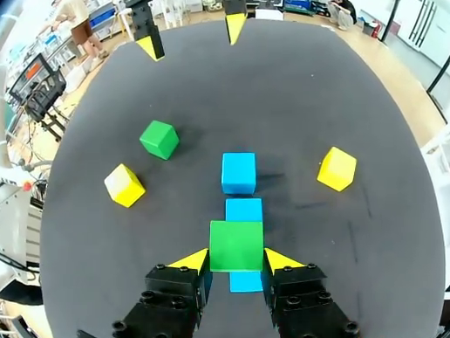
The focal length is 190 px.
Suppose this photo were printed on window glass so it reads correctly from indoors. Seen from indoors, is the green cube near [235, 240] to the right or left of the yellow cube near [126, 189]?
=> Right
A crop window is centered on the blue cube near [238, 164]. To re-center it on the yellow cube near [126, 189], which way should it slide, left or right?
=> Left
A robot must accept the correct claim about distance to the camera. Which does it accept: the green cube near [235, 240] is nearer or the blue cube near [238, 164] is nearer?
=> The green cube is nearer
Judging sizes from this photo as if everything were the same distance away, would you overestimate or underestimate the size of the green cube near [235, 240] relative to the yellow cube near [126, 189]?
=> Overestimate
